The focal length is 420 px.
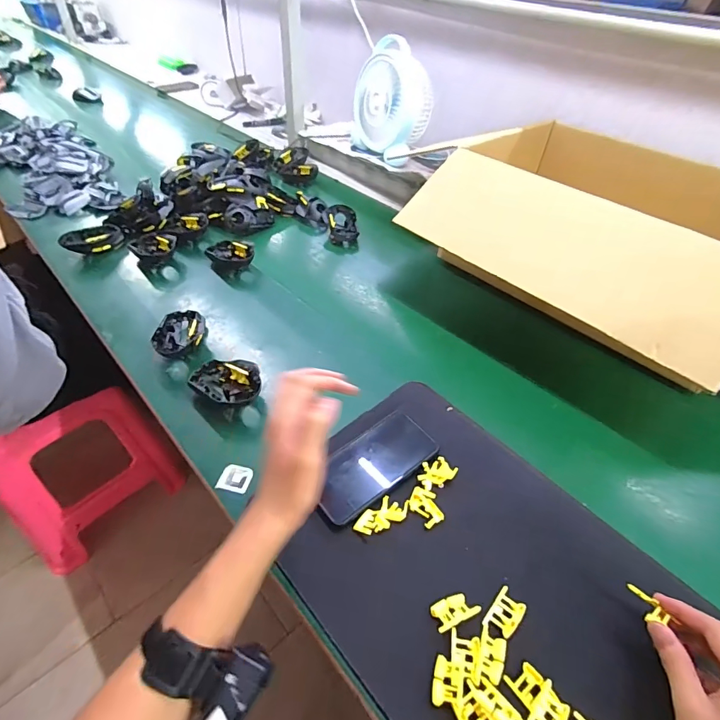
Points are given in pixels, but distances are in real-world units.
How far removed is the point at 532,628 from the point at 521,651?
0.93 inches

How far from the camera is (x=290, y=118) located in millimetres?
1222

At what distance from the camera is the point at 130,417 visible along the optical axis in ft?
3.640

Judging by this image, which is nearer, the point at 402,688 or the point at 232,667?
the point at 232,667

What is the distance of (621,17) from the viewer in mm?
802

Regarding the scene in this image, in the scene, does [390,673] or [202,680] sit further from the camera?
[390,673]

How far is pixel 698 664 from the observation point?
1.196 feet

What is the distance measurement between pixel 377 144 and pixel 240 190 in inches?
15.11

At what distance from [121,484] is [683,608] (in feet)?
4.064

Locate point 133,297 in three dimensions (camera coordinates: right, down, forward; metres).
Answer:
(-0.412, -0.114, 0.766)

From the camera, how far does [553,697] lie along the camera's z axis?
36.0cm

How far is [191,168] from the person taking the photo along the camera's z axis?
1053 millimetres

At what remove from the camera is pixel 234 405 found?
58.8cm

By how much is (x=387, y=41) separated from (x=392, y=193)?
0.332 meters

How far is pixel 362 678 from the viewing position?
38.3cm

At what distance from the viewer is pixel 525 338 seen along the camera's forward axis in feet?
3.178

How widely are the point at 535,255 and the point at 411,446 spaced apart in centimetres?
36.4

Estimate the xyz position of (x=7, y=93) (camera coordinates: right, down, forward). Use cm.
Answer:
(-147.7, -111.5, 176.5)

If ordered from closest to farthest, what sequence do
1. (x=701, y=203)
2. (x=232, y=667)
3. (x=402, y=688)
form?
(x=232, y=667), (x=402, y=688), (x=701, y=203)

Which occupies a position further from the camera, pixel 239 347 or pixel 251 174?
pixel 251 174

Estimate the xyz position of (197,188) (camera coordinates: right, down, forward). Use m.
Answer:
(-0.379, -0.400, 0.985)

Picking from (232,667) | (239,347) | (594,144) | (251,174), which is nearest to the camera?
(232,667)

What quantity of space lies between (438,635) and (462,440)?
0.220 metres
